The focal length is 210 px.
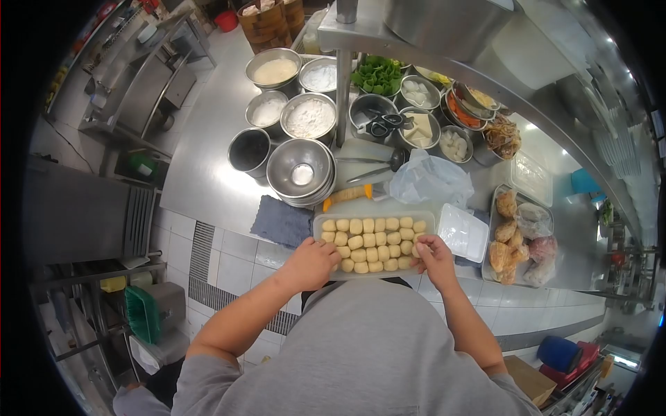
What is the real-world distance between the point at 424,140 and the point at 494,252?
1.328ft

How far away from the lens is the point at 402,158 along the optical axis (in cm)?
53.5

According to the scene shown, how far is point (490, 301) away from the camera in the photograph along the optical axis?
1225 mm

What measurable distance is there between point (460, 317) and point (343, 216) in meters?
0.363

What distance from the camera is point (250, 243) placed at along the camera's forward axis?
4.156 ft

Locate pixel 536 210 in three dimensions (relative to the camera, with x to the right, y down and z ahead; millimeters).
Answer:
(619, -34, 500)

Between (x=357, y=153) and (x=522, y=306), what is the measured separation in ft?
5.119

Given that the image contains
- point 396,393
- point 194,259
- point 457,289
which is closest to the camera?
point 396,393

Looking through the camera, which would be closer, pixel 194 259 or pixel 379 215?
pixel 379 215

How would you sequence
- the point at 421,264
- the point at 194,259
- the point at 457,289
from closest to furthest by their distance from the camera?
the point at 457,289, the point at 421,264, the point at 194,259

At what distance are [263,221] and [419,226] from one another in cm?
42.3

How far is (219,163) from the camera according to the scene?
0.578m

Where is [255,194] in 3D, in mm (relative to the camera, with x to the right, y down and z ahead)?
(-271, -75, 572)

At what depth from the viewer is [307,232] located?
570 millimetres

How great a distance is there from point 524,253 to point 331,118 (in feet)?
2.409

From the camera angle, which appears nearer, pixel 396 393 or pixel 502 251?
pixel 396 393

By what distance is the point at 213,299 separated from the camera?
1.223m

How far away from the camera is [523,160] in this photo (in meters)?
0.536

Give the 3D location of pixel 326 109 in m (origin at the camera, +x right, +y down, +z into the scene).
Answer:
(-0.064, -0.310, 0.536)

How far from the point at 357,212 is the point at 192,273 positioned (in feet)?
4.625

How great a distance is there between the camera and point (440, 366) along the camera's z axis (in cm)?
21.7

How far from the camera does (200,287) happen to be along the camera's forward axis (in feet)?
4.025

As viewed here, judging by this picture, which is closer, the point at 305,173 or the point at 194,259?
the point at 305,173
